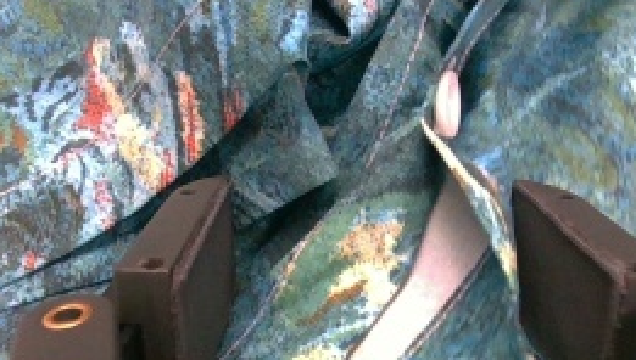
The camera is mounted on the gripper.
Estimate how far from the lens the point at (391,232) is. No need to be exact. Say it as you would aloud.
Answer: Nine centimetres.
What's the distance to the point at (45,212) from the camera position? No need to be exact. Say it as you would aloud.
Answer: Nine centimetres.
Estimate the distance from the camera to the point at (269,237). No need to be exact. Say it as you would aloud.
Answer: Nine centimetres.
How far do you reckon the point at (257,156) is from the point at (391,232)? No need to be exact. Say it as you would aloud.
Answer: Three centimetres.
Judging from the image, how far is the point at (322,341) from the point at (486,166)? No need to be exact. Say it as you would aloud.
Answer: Four centimetres.
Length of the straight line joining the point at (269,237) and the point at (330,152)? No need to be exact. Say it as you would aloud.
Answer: Two centimetres.
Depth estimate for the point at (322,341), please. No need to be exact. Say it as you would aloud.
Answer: Eight centimetres.
